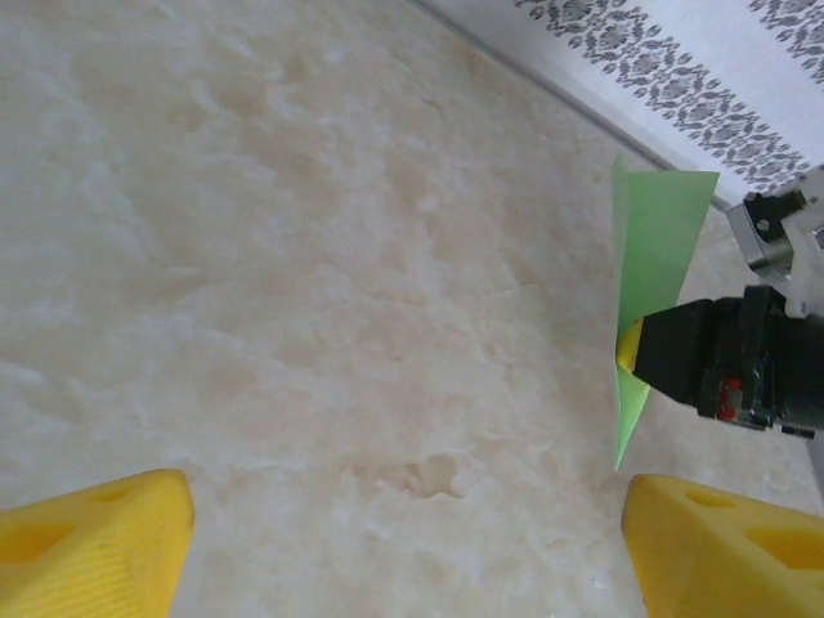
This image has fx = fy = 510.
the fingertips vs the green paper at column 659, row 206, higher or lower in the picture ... lower
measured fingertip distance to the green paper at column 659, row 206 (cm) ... 29.0
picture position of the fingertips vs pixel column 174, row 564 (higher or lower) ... higher
